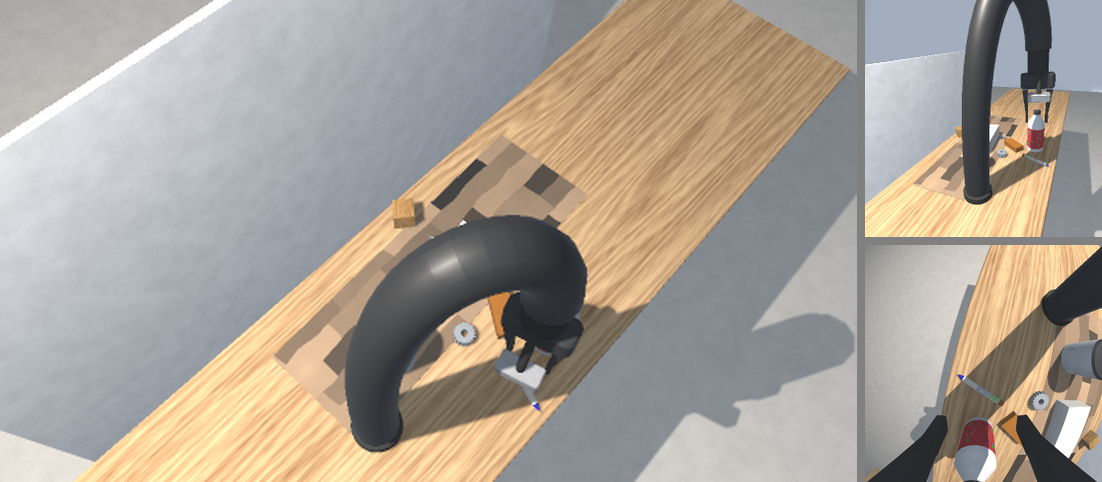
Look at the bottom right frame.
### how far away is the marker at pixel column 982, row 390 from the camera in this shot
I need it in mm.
The marker at pixel column 982, row 390 lies at roughly 258 millimeters from the camera.

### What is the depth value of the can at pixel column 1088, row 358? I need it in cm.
From the viewpoint of this photo, the can at pixel column 1088, row 358 is 16.5 centimeters away.

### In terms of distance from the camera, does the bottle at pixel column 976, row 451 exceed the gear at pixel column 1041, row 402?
no

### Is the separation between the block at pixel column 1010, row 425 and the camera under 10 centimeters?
no

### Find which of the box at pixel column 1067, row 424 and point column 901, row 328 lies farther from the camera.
Comparing point column 901, row 328 and the box at pixel column 1067, row 424, the more distant object is point column 901, row 328.

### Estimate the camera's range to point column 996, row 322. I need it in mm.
The distance from the camera to point column 996, row 322 is 262 millimeters.

